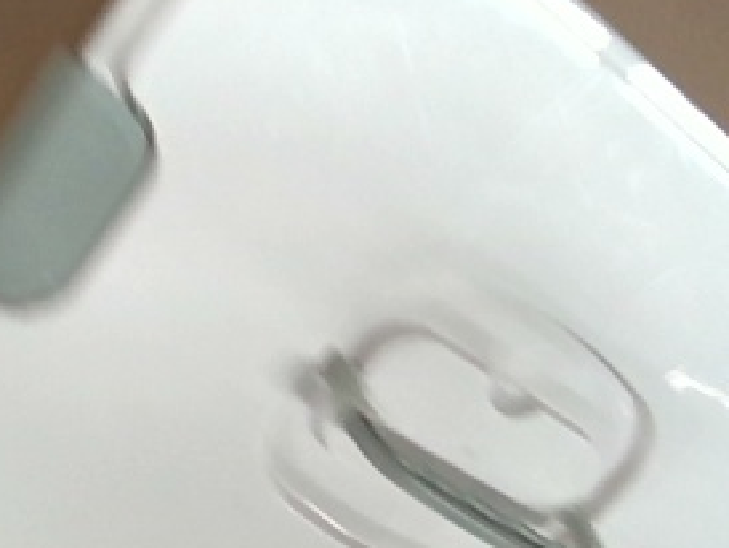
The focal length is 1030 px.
**Of the two, pixel (655, 363) and pixel (192, 121), which one is farther back? Answer in a sentence.**
As for pixel (655, 363) and pixel (192, 121), the farther away is pixel (655, 363).

**hey which is further back, pixel (389, 333) or pixel (719, 83)
Answer in a sentence.**
Out of pixel (389, 333) and pixel (719, 83), the one further from the camera is pixel (719, 83).

**Pixel (275, 187) is how far from the camera? In mm, please. No need to be exact. Answer in a sentence.**
The depth at pixel (275, 187) is 279 millimetres.

**what depth is pixel (323, 54) at
In mm, please. No need to be exact. Answer in a sentence.**
Pixel (323, 54) lies at roughly 267 millimetres from the camera.

**What depth would a depth sensor at the camera report for pixel (163, 458)? In mm, please. No need to be exact. Answer in a sentence.**
Relative to the camera, pixel (163, 458) sits at a depth of 304 millimetres.

**Next, the distance between pixel (389, 333) and pixel (655, 363). In mm, please. No need to be exact. Answer in a sentence.**
Pixel (389, 333) and pixel (655, 363) are 92 millimetres apart.

